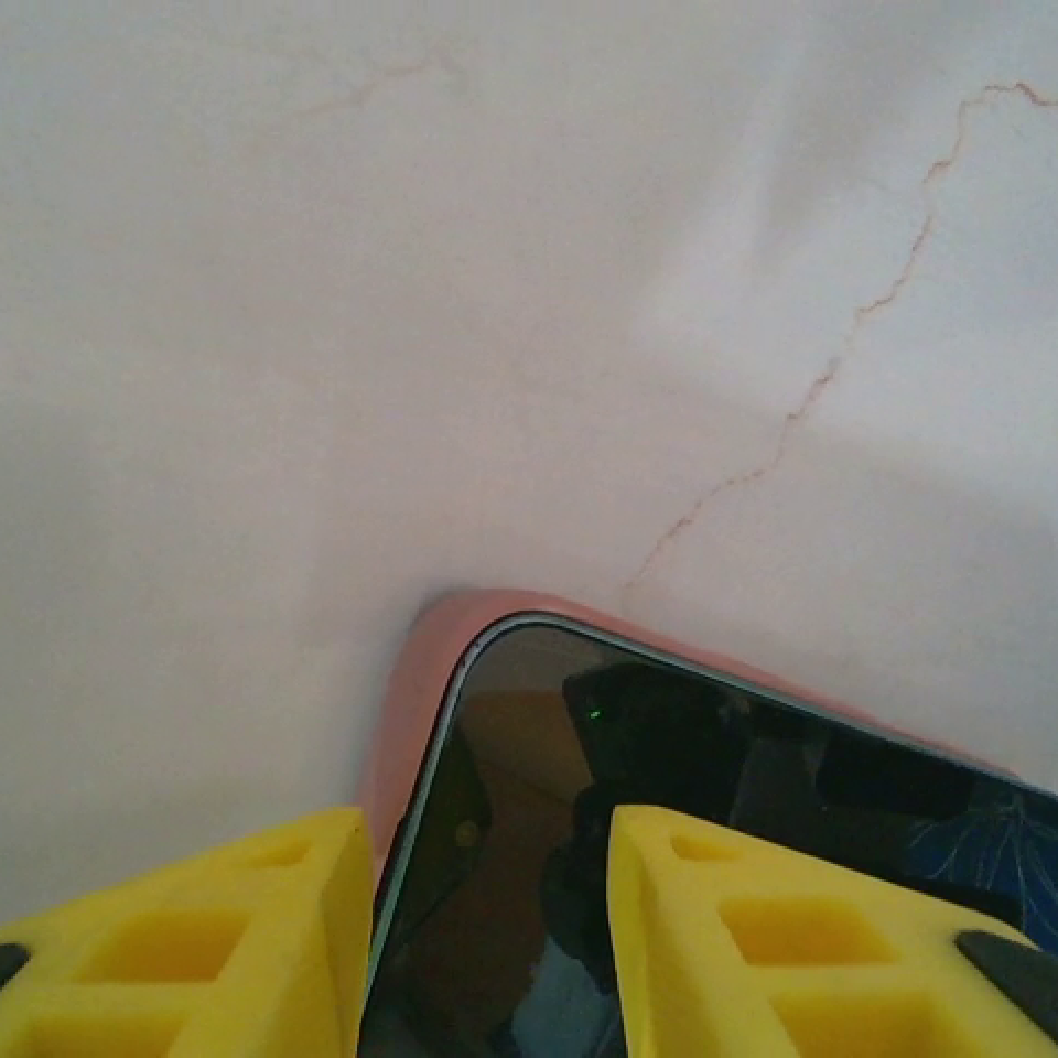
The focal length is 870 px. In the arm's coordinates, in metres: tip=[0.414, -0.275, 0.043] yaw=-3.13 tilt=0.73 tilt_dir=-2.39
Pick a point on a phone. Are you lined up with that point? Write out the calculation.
Phone: pixel (541, 715)
Going straight down, the gripper lands at: (433, 821)
Error right in the image ≈ 0.015 m
Error up in the image ≈ 0.011 m
Image right, in the arm's axes = (cos(yaw), sin(yaw)) = (cos(-3.13), sin(-3.13)) = (-1.000, -0.012)
Image up, in the arm's axes = (-sin(yaw), cos(yaw)) = (0.012, -1.000)
Move = error right * image right + error up * image up = 0.015 * (-1.000, -0.012) + 0.011 * (0.012, -1.000) = (-0.015, -0.011) m
Target = tip + move = (0.414, -0.275) + (-0.015, -0.011) = (0.399, -0.286) m
Length of the move = sqrt((-0.015)^2 + (-0.011)^2) = 0.019 m
Lined up (within 0.02 m)? 0.019 < 0.02, so yes
